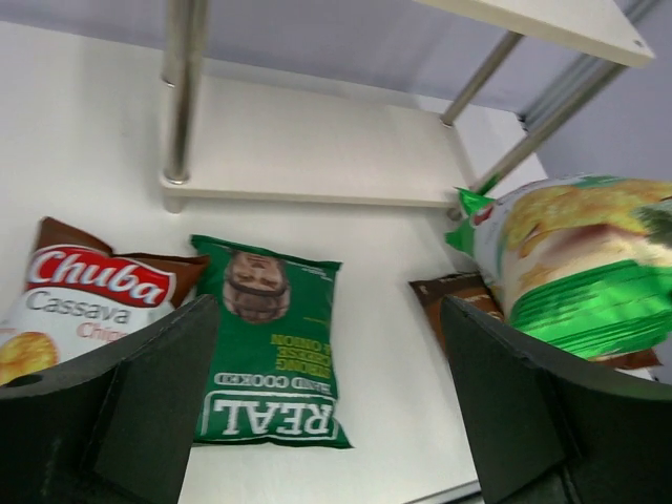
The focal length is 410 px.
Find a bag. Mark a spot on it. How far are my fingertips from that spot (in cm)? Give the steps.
Where the fingertips would meet: at (332, 309), depth ~ 14.9 cm
Bag: at (271, 391), depth ~ 40.1 cm
Ahead = object depth - fingertip depth = 40.1 - 14.9 = 25.2 cm
Right of the fingertips ~ -6.3 cm
Down from the fingertips ~ 11.4 cm
Straight-line distance = sqrt(ahead**2 + right**2 + down**2) = sqrt(25.2**2 + (-6.3)**2 + 11.4**2) = 28.4 cm
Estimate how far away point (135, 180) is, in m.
0.53
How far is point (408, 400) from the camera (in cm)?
52.5
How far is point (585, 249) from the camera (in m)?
0.24
